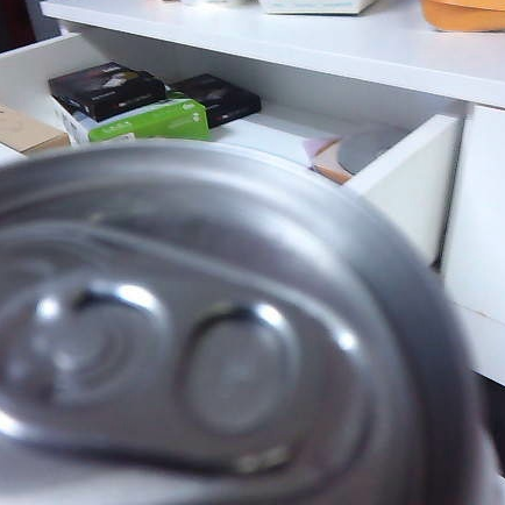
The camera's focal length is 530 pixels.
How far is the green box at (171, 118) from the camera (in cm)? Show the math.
Real size: about 11.1 cm
Edge pixels: (108, 120), (206, 118)
Size in pixels = sqrt((206 - 108)^2 + (120 - 118)^2) = 98 px
Depth = focal length * real size / size in pixels = 530 * 11.1 / 98 = 60.0 cm
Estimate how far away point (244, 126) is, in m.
0.66
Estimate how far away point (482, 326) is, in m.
0.48
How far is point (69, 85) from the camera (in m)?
0.66
